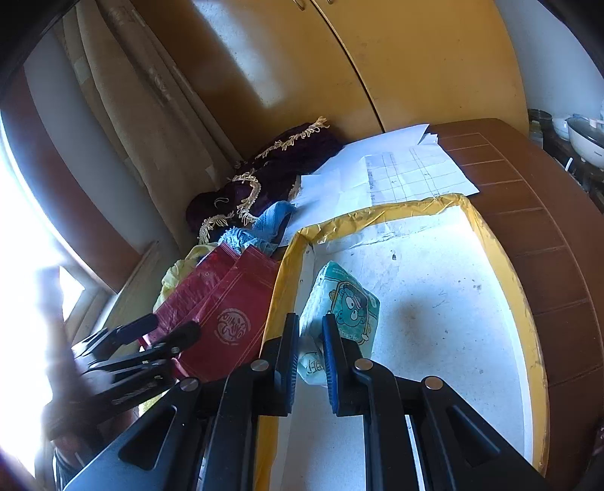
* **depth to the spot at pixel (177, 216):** 45.5 cm.
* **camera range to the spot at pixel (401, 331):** 17.2 cm.
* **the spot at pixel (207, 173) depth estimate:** 52.7 cm.
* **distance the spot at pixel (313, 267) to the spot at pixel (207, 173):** 43.9 cm.
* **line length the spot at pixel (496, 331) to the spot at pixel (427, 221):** 13.2 cm.
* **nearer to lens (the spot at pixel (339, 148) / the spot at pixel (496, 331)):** The spot at pixel (496, 331).
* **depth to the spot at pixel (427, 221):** 21.7 cm.
